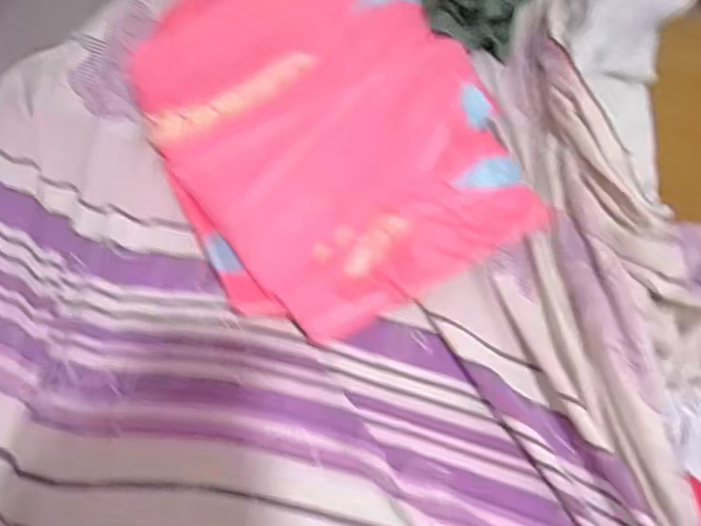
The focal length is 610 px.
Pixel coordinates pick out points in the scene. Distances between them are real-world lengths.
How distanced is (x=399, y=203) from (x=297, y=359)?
0.617 feet

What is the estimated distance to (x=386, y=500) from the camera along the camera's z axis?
55.6 cm

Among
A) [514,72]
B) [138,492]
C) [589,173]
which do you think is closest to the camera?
[138,492]

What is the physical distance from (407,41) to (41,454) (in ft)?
1.825

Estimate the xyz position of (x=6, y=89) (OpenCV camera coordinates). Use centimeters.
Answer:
(-40.7, -20.6, 69.2)

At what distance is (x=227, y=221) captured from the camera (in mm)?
596

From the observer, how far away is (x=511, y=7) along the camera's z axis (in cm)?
74.9

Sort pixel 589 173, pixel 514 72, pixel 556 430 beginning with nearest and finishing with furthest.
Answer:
pixel 556 430 < pixel 589 173 < pixel 514 72

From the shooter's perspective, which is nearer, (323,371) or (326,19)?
(323,371)

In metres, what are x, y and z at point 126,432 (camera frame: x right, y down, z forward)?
(-0.203, 0.152, 0.544)

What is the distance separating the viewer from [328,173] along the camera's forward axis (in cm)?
61.8

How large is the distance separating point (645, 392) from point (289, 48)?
503 mm

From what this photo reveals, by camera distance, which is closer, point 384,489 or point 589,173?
point 384,489

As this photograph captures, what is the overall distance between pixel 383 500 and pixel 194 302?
262 millimetres

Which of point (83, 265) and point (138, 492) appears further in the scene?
point (83, 265)

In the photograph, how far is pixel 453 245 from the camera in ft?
2.072

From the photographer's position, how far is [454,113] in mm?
656

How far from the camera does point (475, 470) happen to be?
1.909 ft

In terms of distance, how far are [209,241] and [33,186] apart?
0.651 ft

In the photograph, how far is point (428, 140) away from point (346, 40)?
15.3 cm

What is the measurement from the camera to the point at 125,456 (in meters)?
0.535

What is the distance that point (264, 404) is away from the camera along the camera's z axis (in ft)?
1.911

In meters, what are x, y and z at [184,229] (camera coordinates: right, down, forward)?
(-0.180, -0.037, 0.643)
